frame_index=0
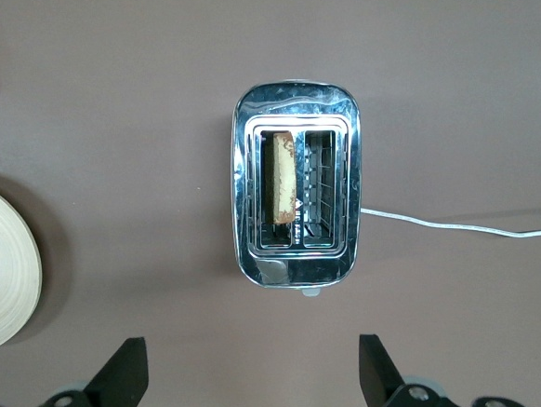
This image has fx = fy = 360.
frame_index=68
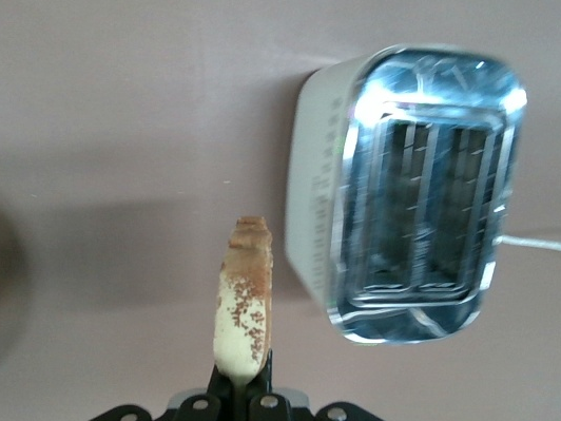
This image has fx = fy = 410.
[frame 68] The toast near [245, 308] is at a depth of 13 cm.
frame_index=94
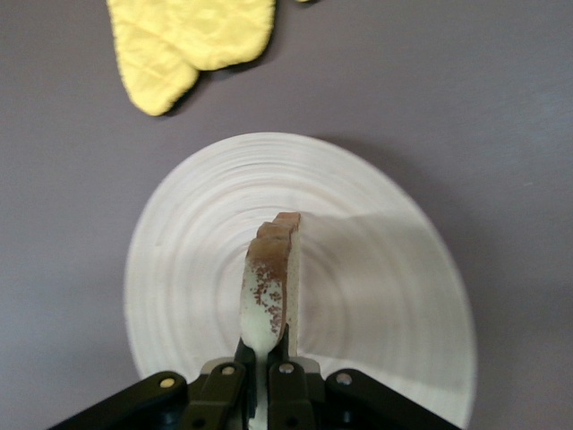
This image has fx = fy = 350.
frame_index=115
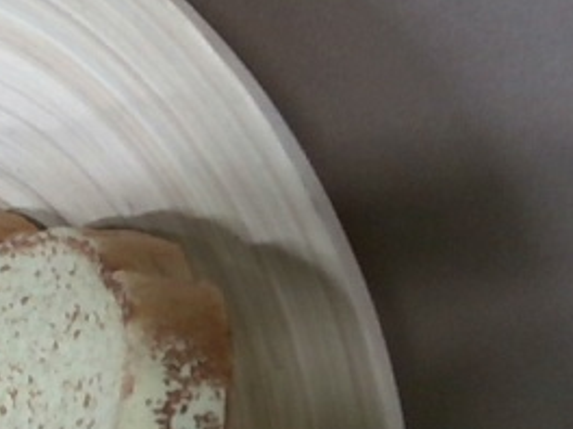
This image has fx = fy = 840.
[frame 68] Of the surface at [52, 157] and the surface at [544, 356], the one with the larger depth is the surface at [544, 356].
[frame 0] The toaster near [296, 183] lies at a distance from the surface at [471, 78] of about 39 cm.
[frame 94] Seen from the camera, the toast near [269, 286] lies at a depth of 13 cm.
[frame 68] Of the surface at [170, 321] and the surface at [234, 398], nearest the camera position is the surface at [234, 398].
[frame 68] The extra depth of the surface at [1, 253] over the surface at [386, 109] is 14 cm.
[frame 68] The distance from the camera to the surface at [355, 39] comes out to 47 cm.
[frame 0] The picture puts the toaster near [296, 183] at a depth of 42 cm.
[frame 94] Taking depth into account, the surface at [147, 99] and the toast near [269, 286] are 28 cm apart.
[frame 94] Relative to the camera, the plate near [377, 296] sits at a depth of 25 cm.
